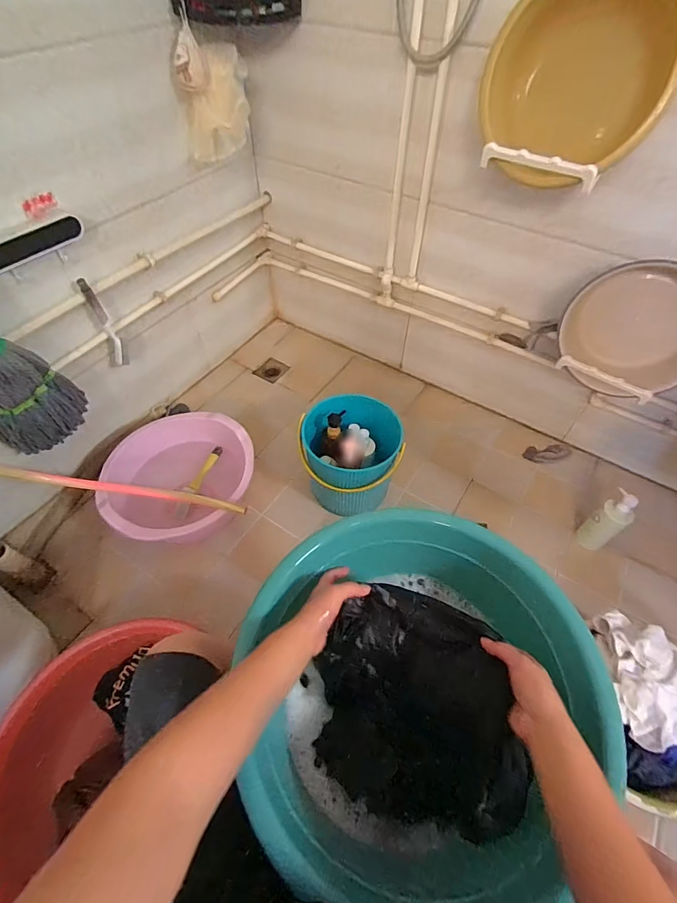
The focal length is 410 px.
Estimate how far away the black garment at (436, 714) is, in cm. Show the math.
Endpoints: (403, 587), (403, 825)
Real size: about 30.0 cm
Apparent size = 825 - 587 = 238 px
Distance from the camera = focal length * real size / apparent size = 410 * 30.0 / 238 = 51.7 cm
